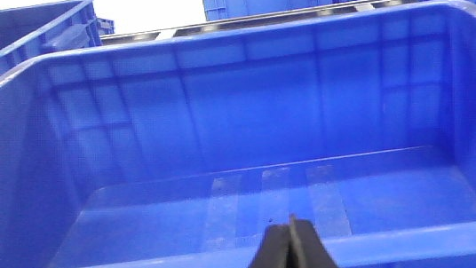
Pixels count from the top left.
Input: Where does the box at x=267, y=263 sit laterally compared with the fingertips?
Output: left: 0.5 centimeters
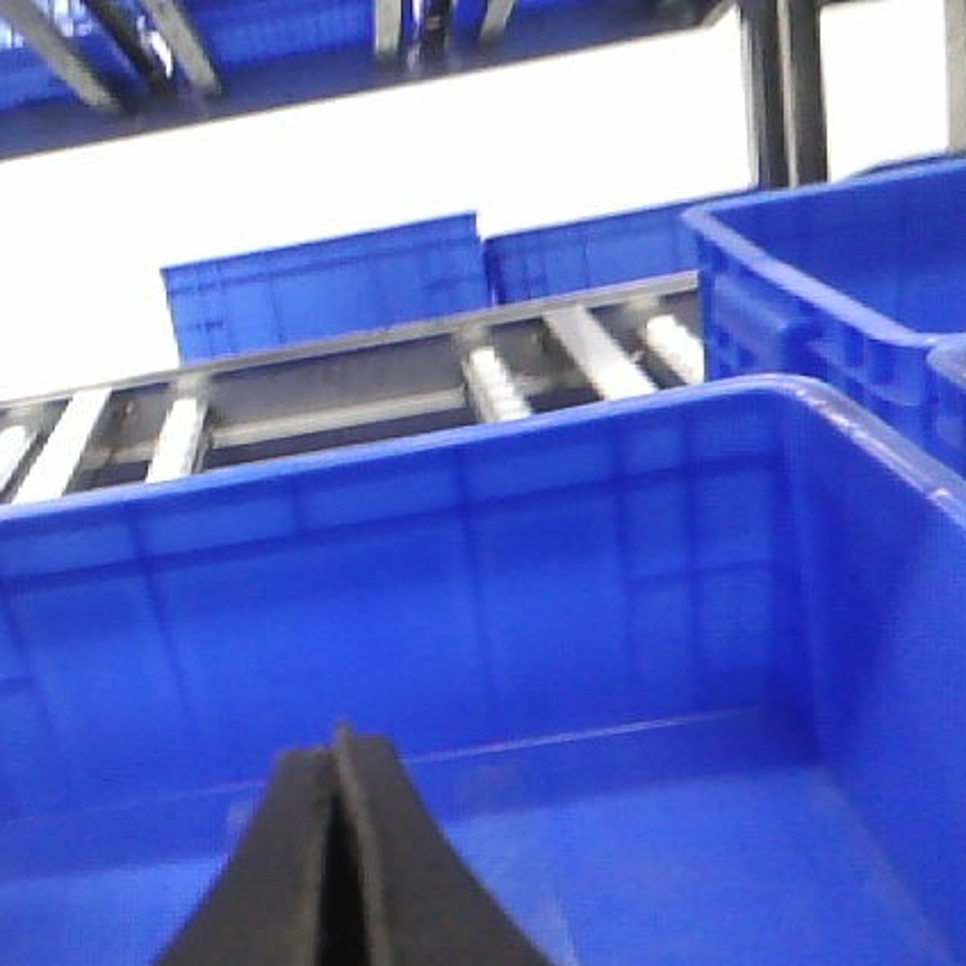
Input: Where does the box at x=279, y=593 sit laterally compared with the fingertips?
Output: left: 1.7 centimeters
